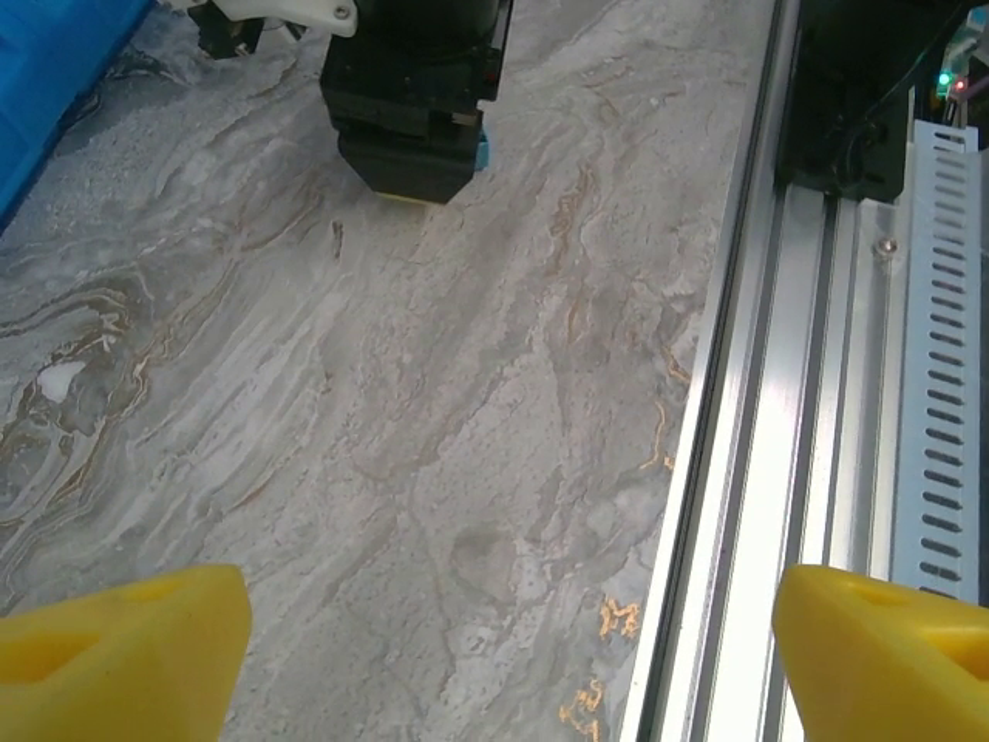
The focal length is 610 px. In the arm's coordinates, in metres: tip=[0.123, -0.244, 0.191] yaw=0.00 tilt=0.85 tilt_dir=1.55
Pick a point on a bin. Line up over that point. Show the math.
Bin: at (47, 64)
Where the gripper would land: (501, 617)
Offset right in the picture ≈ -0.227 m
Offset up in the picture ≈ 0.252 m
Picture right, in the arm's axes = (cos(yaw), sin(yaw)) = (cos(0.00), sin(0.00)) = (1.000, 0.000)
Picture up, in the arm's axes = (-sin(yaw), cos(yaw)) = (0.000, 1.000)
Move = offset right × picture right + offset up × picture up = -0.227 × (1.000, 0.000) + 0.252 × (0.000, 1.000) = (-0.227, 0.252) m
Goal = tip + move = (0.123, -0.244) + (-0.227, 0.252) = (-0.104, 0.008) m
Distance to move = √((-0.227)² + 0.252²) = 0.339 m
Already lined up (within 0.02 m)? 0.339 ≥ 0.02, so no
